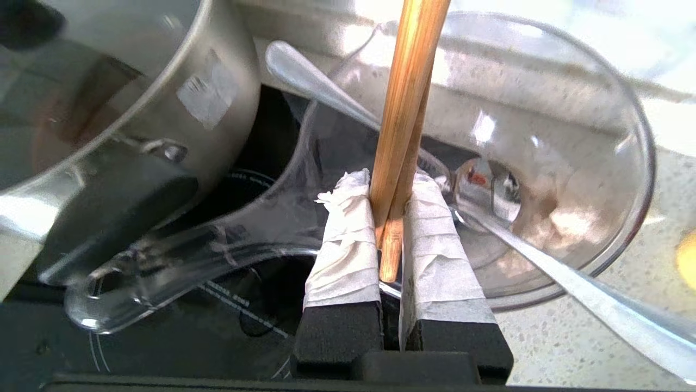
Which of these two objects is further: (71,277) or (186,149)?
(186,149)

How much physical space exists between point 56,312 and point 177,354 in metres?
0.111

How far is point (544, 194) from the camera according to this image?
0.248m

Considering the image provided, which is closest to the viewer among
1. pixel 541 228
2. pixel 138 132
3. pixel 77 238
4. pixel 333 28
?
pixel 77 238

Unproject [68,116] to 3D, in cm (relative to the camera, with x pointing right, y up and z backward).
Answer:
(-24.2, 7.3, -29.6)

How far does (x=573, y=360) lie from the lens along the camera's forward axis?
20.9 cm

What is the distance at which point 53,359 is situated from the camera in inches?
9.92

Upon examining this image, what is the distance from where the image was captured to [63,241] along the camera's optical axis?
14.3 centimetres

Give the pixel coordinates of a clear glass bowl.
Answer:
[571,163]

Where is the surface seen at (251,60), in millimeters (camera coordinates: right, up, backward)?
(-72, 103, -254)

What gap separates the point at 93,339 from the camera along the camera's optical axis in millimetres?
255

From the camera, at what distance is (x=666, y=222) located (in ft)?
0.752

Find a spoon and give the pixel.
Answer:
[543,256]

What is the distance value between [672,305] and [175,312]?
0.329 m

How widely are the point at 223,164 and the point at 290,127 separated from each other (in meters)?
0.078

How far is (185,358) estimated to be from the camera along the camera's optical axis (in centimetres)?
24.4

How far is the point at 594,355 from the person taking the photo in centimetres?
20.9

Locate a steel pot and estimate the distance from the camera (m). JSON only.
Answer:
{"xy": [109, 98], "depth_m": 0.301}

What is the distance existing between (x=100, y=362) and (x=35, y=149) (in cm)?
17.9
